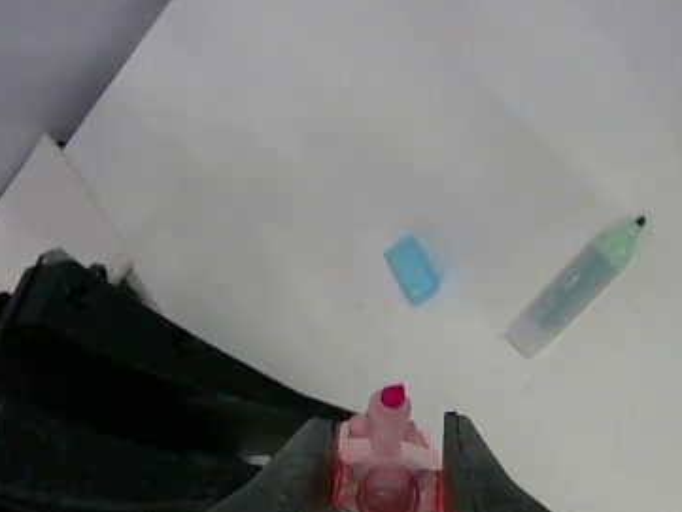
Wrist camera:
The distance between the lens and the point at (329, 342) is 52 cm.
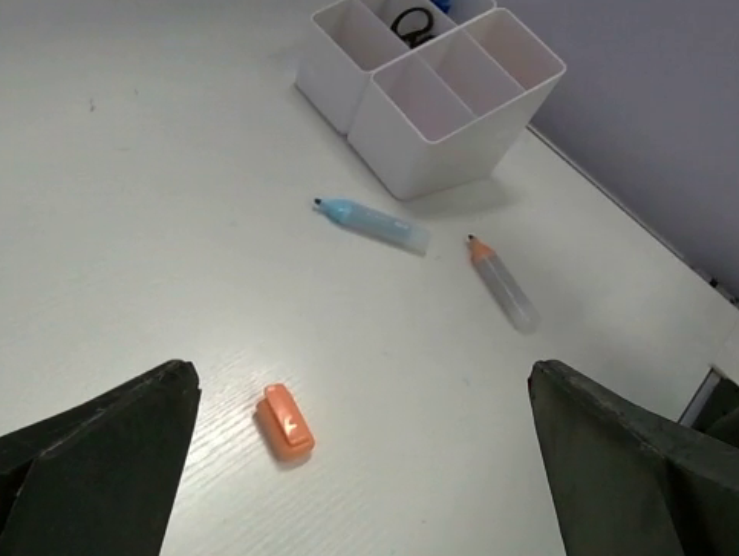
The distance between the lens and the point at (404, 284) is 49 cm.
